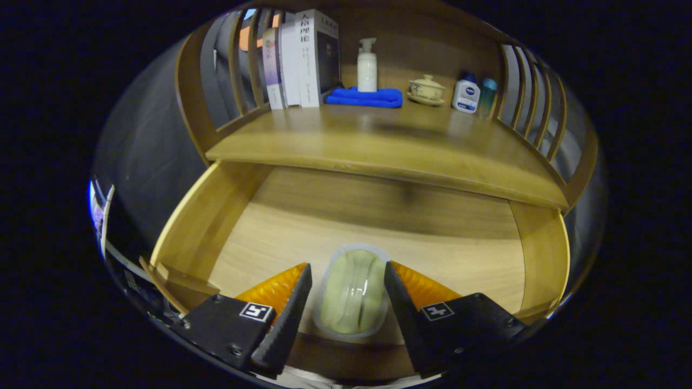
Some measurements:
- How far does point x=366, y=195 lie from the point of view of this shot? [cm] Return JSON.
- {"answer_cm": 27.7}
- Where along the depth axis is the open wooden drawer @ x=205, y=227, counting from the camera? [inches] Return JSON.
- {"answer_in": 6.9}
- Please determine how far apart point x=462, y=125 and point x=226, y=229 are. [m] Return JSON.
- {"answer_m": 0.429}
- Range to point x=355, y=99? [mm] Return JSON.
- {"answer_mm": 267}
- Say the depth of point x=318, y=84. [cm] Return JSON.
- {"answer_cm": 24.0}
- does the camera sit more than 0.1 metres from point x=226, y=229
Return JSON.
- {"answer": true}
